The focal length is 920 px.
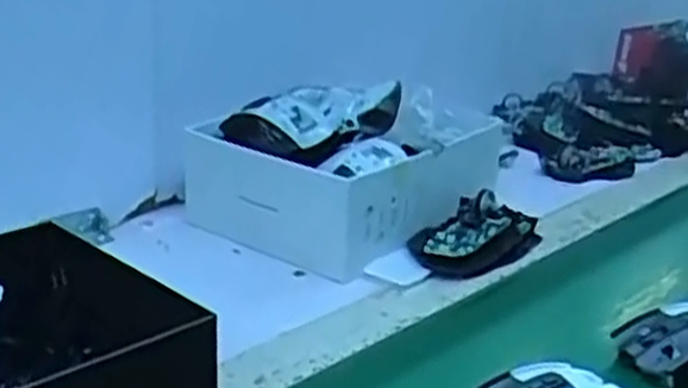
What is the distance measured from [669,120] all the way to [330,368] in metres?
0.680

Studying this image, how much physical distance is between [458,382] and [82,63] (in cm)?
42.4

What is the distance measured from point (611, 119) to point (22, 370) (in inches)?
30.27

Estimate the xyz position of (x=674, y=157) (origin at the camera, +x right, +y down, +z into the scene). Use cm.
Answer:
(38.3, -4.2, 106.7)

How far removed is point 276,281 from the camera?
2.465 ft

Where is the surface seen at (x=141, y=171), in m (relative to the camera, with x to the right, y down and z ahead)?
(-0.185, -0.020, 0.839)

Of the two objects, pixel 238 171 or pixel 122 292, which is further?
pixel 238 171

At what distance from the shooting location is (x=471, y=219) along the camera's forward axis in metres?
0.793

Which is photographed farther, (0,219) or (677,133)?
(677,133)

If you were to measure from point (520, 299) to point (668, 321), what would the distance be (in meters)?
0.135

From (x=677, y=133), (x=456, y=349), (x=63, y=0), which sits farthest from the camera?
(x=677, y=133)

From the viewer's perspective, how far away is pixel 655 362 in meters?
0.603

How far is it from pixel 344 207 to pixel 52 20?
11.58 inches

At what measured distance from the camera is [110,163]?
0.824 m

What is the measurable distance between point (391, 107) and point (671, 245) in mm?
289

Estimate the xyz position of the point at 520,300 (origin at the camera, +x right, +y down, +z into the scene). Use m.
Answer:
(0.140, 0.084, 0.727)

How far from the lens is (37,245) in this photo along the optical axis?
1.916 ft

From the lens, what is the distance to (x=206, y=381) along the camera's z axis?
492mm

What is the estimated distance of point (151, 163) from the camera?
2.765 ft

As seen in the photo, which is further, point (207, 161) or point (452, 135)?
point (452, 135)

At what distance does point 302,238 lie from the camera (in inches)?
29.49

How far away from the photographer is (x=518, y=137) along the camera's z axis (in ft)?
3.604

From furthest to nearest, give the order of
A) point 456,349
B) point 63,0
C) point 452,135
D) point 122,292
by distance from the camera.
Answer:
point 452,135 → point 63,0 → point 456,349 → point 122,292
